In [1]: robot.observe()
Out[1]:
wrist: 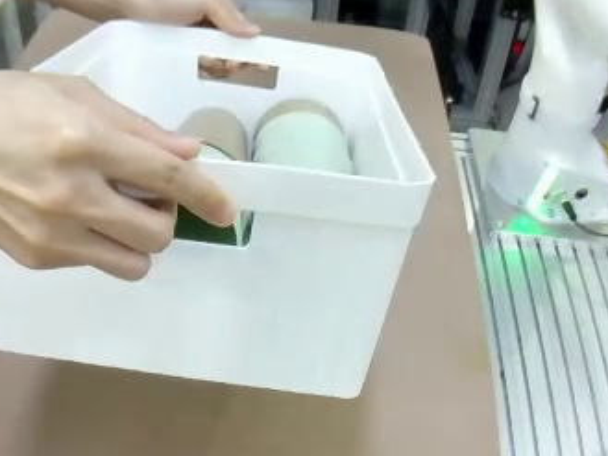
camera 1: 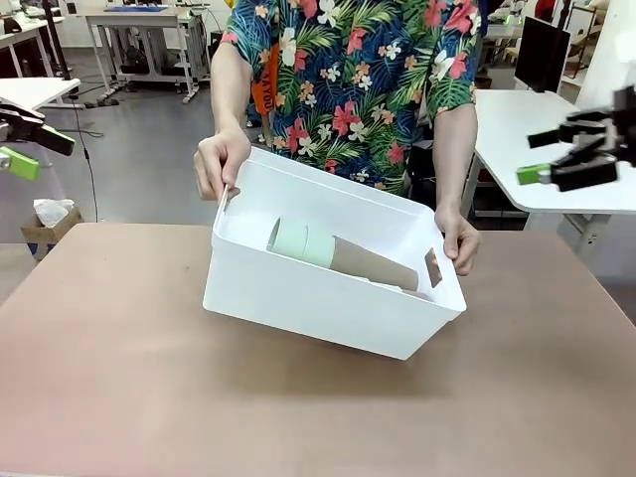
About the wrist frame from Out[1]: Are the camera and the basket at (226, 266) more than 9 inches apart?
Yes.
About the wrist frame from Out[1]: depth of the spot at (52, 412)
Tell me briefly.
It's about 20.5 inches away.
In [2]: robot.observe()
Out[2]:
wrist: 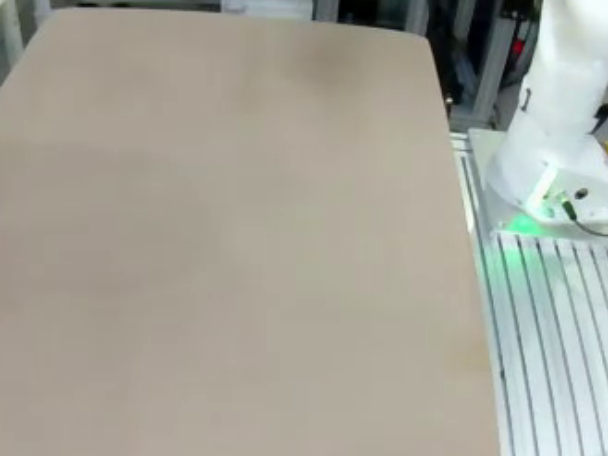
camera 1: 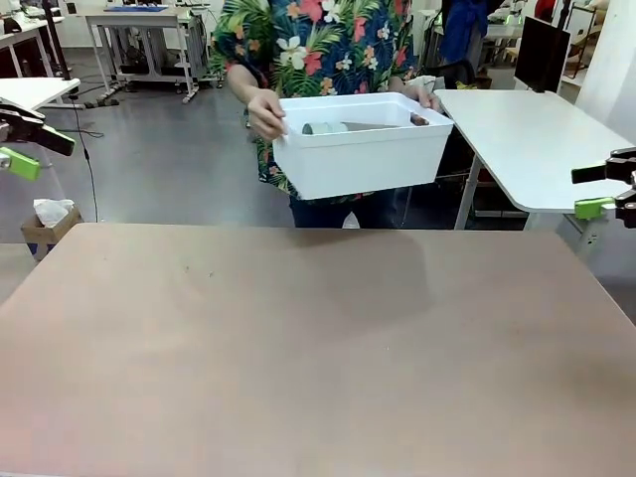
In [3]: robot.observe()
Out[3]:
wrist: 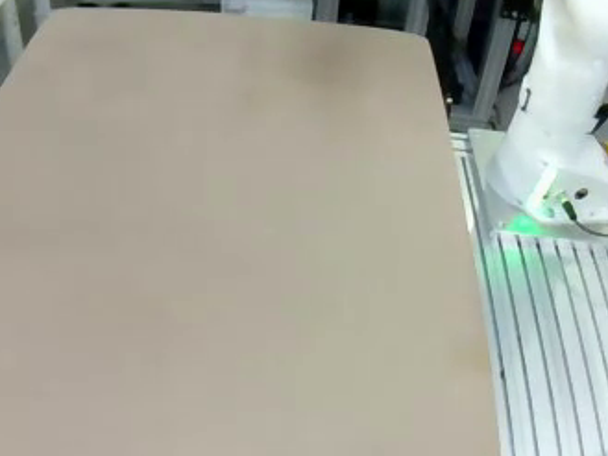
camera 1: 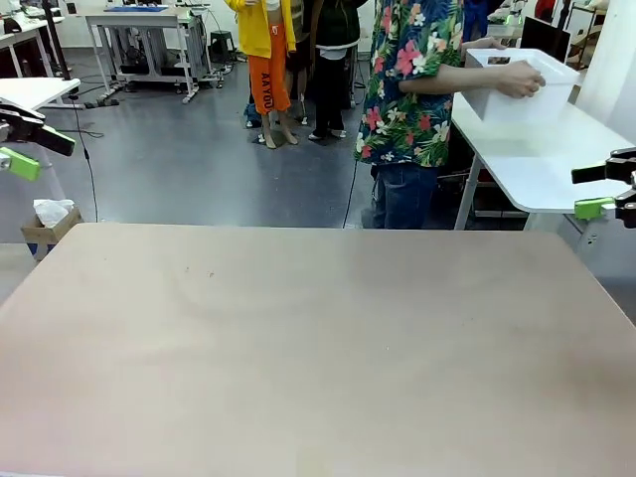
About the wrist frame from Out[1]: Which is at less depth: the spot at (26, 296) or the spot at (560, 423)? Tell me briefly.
Going with the spot at (26, 296).
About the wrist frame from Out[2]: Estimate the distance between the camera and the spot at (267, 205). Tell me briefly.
Approximately 28.6 inches.
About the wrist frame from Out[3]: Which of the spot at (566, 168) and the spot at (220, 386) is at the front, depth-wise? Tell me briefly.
It looks like the spot at (220, 386) is nearer.
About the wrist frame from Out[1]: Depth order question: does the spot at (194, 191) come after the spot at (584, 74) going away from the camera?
No.
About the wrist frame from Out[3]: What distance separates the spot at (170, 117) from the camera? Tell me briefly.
32.5 inches or so.
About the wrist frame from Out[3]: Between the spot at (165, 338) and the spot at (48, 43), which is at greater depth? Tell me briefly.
The spot at (48, 43) lies farther out.
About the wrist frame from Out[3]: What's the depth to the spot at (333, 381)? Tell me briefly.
It's 22.8 inches away.
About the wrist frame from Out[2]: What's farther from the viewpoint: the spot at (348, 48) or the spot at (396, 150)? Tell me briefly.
the spot at (348, 48)
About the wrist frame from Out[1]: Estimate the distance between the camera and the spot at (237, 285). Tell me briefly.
Somewhere near 15.3 inches.
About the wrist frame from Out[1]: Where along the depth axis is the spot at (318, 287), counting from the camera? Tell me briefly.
15.3 inches, roughly.
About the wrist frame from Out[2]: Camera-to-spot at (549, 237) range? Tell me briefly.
Looks like 37.5 inches.
